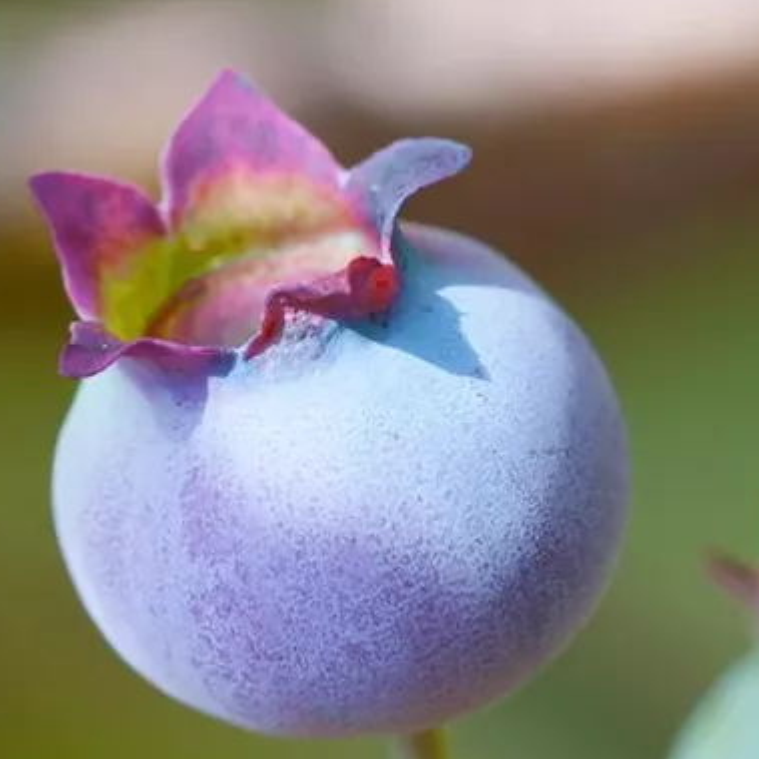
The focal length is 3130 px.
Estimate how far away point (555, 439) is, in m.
0.07
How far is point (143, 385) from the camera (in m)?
0.06
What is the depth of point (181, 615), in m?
0.06
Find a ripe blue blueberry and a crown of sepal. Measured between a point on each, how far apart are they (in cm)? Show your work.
Ripe blue blueberry: at (321, 433), depth ≈ 6.3 cm
Crown of sepal: at (231, 237), depth ≈ 6.7 cm
Gap across the image ≈ 0.5 cm
Depth gap = 6.7 - 6.3 = 0.4 cm
Straight-line distance = √(gap across the image² + depth gap²) = √(0.5² + 0.4²) = 0.6 cm
